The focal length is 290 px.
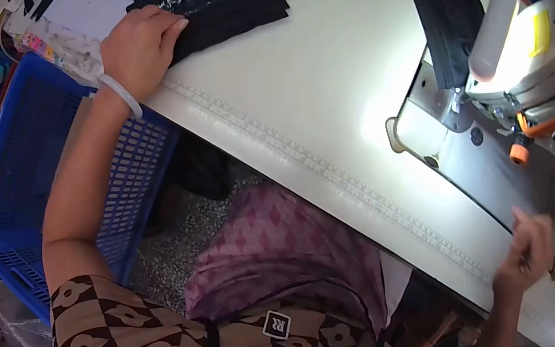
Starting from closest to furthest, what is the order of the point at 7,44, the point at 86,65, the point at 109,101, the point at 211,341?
the point at 211,341, the point at 109,101, the point at 86,65, the point at 7,44

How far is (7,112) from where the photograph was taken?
520 millimetres

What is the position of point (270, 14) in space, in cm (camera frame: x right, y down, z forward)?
(-0.2, -19.5, 32.0)

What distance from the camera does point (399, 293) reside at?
52.4cm

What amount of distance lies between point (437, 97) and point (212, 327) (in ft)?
1.218

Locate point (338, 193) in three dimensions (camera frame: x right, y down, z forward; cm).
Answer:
(7.0, 2.3, 32.8)

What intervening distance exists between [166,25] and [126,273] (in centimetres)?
74.5

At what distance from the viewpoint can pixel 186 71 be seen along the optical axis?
1.099 ft

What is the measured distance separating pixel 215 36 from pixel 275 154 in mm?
164

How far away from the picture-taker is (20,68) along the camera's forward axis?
0.498 m

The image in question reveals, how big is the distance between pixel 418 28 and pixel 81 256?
1.730 ft

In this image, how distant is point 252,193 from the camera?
0.563 meters

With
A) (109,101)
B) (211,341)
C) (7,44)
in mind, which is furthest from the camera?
(7,44)

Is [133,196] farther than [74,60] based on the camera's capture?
Yes

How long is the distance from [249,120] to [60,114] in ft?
2.644

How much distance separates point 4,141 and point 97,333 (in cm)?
75.7

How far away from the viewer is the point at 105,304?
20.8cm

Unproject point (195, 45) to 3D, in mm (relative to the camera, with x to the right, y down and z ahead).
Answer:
(-98, -161, 328)

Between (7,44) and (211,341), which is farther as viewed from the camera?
(7,44)

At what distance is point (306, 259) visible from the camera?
488 mm

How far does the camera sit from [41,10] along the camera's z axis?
15.11 inches

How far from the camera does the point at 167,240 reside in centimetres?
110.1
